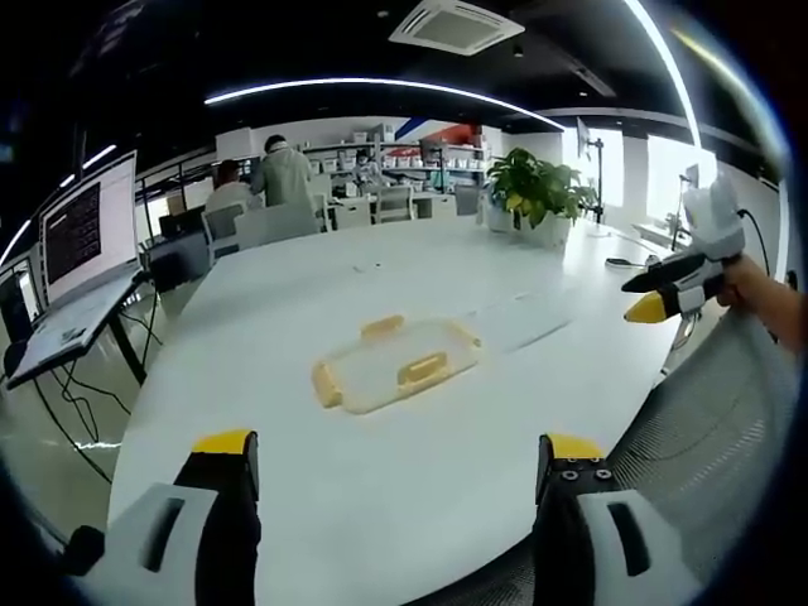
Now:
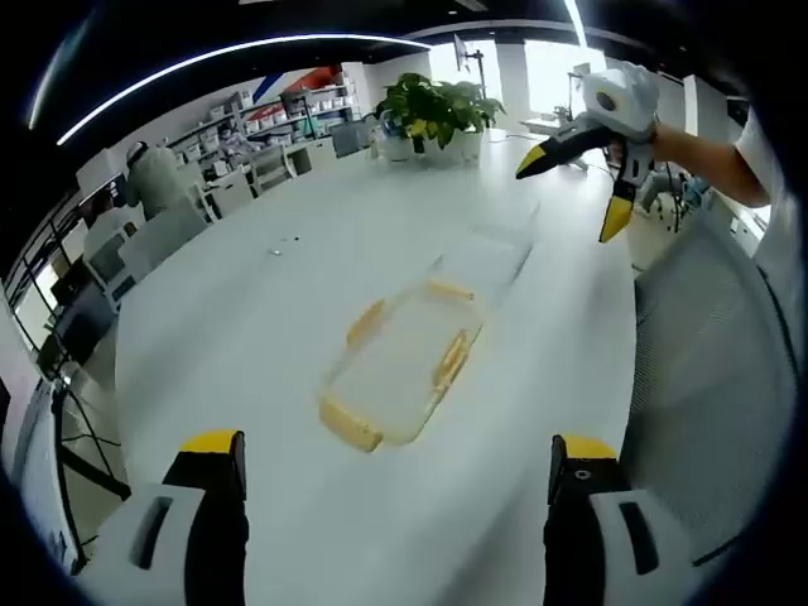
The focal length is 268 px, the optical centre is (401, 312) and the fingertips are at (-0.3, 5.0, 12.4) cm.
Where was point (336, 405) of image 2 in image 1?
[327, 371]
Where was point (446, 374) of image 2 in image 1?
[414, 380]
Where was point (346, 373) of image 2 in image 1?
[350, 356]
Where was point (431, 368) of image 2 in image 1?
[398, 368]
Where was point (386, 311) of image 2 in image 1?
[405, 328]
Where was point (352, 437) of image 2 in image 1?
[322, 394]
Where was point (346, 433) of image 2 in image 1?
[320, 391]
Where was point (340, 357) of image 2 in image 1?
[351, 345]
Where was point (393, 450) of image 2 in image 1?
[344, 414]
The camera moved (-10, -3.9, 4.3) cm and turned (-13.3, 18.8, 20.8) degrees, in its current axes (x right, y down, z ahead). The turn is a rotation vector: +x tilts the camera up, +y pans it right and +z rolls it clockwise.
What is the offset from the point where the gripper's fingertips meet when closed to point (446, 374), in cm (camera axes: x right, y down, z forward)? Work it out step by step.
Match in image 1: (414, 380)
Lens distortion: small
Without the rotation = (414, 380) rotated by (13.3, -18.8, -20.8) degrees = (339, 325)
Disparity in x = 339 − 446 = -107 px
Pixels from centre = 339 − 401 = -62 px
Depth = (focal length × move right − pixels from centre × move ahead) ÷ disparity = (268 × (-10) − (-62) × 4.3) ÷ (-107) = (-2680 − (-266.6)) ÷ (-107) = -2413.4 ÷ (-107) = 22.6 cm
Right of the camera ≈ 3.9 cm
Down from the camera ≈ 5.4 cm
Offset = (right, down, depth) − fingertips = (3.9, 5.4, 22.6) − (-0.3, 5.0, 12.4) = (4.2, 0.4, 10.2) cm
Between the fingers? no
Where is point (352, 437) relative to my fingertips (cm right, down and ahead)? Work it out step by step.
Match in image 1: (322, 394)
Lens distortion: small
Without the rotation = (322, 394) rotated by (13.3, -18.8, -20.8) degrees = (251, 378)
Disparity in x = 251 − 352 = -101 px
Pixels from centre = 251 − 401 = -150 px
Depth = (focal length × move right − pixels from centre × move ahead) ÷ disparity = (268 × (-10) − (-150) × 4.3) ÷ (-101) = (-2680 − (-645)) ÷ (-101) = -2035 ÷ (-101) = 20.1 cm
Right of the camera ≈ -4.0 cm
Down from the camera ≈ 10.3 cm
Offset = (right, down, depth) − fingertips = (-4.0, 10.3, 20.1) − (-0.3, 5.0, 12.4) = (-3.7, 5.3, 7.7) cm
Between the fingers? no
